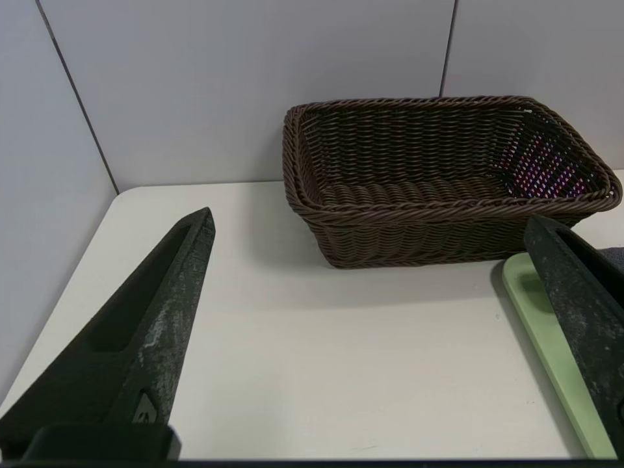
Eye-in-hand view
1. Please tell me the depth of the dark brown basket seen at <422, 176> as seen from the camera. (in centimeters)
The camera is 51.9 centimeters from the dark brown basket seen at <422, 176>.
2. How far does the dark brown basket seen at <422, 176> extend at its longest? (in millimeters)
294 millimeters or so.
